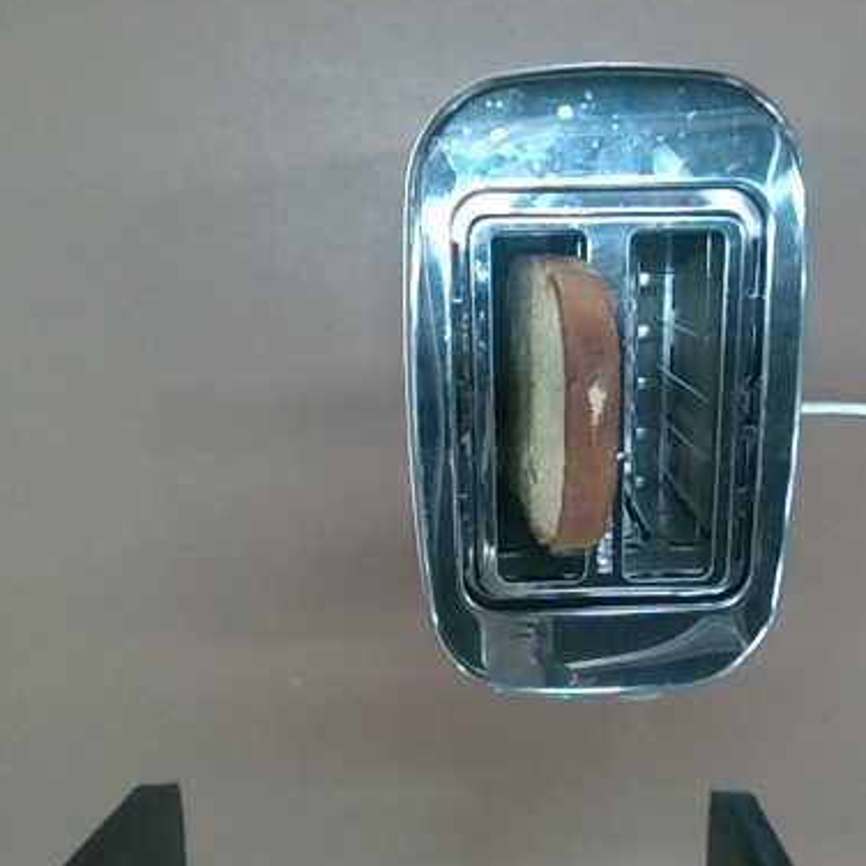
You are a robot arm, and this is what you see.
Where is the toaster at (464, 390) vertically relative to where my hand is pointing, in the wrist camera image?
Up: 76 mm.
In gripper-forward terms, how far away is the toaster at (464, 390) from the tips?
193 mm.
